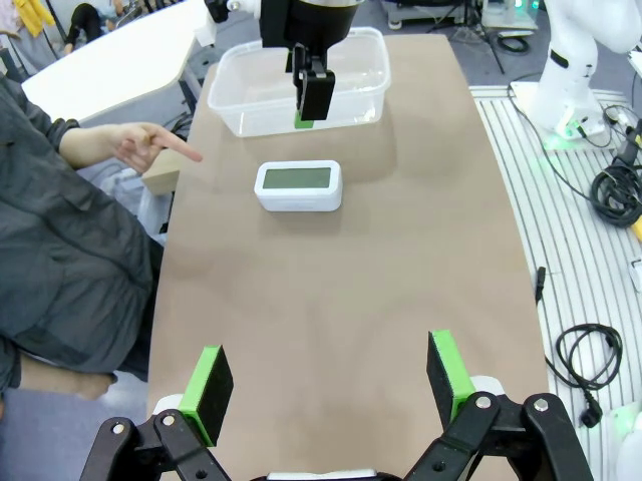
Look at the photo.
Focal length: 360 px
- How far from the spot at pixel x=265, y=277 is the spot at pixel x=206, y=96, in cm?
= 49.4
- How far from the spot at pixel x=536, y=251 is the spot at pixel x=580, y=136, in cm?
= 35.1
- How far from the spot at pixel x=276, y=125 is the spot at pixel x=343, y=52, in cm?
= 22.7
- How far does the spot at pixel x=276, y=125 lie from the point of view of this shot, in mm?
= 650
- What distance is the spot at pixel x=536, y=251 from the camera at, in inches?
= 25.1
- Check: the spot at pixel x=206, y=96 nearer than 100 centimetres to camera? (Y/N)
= Y.
